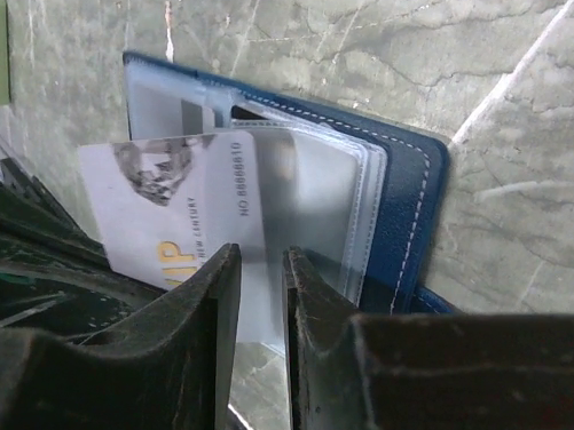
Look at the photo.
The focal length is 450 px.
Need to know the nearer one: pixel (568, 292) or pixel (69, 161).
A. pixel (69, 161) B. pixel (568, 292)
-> B.
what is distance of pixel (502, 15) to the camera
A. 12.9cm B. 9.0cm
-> B.
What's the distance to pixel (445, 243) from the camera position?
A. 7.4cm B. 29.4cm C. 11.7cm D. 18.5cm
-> C.
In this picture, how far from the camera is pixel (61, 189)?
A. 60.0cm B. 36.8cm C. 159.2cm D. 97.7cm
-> B.
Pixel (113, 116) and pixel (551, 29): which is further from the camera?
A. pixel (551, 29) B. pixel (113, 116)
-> B.
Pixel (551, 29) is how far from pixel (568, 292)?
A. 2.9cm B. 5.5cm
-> B.
